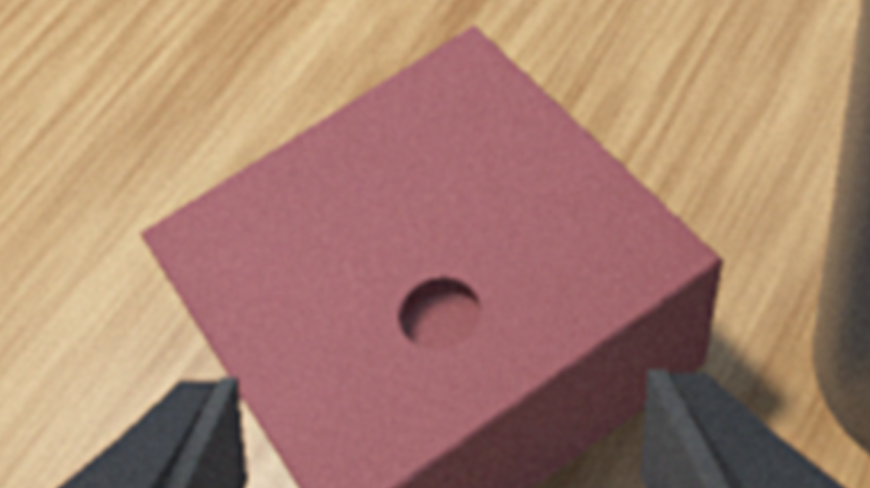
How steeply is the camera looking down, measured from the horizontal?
55°.
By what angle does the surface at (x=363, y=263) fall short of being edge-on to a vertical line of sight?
90°.
